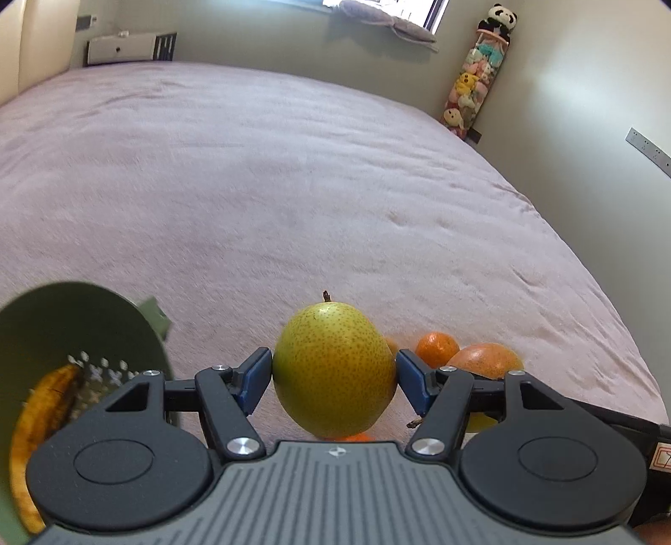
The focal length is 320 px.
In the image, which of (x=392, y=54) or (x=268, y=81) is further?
(x=392, y=54)

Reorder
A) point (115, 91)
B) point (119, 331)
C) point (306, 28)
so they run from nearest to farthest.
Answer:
point (119, 331)
point (115, 91)
point (306, 28)

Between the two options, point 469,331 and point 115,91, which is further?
point 115,91

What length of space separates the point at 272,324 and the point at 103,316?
15.8cm

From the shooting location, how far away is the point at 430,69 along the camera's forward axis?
6.406 feet

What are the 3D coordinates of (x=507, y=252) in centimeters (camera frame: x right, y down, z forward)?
(33.9, -4.0, 55.7)

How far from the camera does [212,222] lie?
378 mm

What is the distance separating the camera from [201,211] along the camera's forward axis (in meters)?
0.386

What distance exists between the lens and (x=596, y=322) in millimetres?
504

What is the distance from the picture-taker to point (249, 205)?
0.424 meters

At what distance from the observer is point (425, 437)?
62mm

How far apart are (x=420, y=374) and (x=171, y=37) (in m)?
2.241

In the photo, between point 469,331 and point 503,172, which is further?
point 503,172

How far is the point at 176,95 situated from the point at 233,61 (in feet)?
4.320

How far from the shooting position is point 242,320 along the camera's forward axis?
0.951 ft

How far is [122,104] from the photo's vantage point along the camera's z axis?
0.611 metres

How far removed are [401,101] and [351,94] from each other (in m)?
1.142

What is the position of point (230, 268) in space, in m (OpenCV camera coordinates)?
(-0.115, -0.005, 0.332)

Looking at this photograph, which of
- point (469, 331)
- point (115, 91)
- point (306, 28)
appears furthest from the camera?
point (306, 28)

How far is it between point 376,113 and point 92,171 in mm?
970

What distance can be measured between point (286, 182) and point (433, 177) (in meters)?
0.405

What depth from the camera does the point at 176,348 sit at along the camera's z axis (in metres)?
0.247

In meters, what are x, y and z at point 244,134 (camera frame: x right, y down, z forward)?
(-0.193, -0.292, 0.602)
